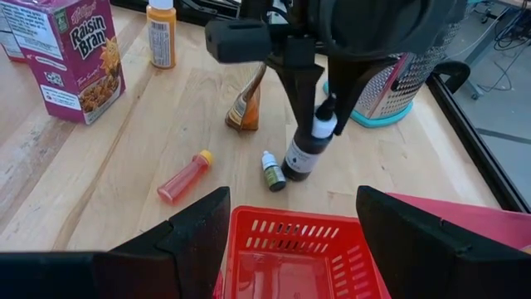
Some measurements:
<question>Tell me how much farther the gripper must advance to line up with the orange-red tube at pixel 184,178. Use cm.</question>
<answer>Roughly 14.0 cm.</answer>
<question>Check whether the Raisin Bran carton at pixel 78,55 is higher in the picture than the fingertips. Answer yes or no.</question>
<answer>Yes.</answer>
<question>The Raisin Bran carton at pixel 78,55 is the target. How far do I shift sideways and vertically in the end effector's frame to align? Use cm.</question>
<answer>It's 18.0 cm to the left and 5.3 cm up.</answer>
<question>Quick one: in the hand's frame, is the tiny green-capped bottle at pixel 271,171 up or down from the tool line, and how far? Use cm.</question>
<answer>The gripper should go 6.6 cm down.</answer>
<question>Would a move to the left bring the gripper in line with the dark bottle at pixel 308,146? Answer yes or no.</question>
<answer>No</answer>
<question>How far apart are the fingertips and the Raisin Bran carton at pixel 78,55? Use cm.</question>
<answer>It measures 24.5 cm.</answer>
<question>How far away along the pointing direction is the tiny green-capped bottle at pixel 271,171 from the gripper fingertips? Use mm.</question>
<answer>168 mm forward.</answer>
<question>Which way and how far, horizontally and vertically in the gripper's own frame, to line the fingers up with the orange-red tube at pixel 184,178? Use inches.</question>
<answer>The sideways and vertical offset from the gripper's axis to the orange-red tube at pixel 184,178 is 3.6 in to the left and 2.4 in down.</answer>
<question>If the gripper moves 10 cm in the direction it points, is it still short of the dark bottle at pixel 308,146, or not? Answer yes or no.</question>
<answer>Yes</answer>
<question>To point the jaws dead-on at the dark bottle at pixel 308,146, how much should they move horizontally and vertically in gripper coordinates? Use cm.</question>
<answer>The sideways and vertical offset from the gripper's axis to the dark bottle at pixel 308,146 is 3.0 cm to the right and 3.2 cm down.</answer>
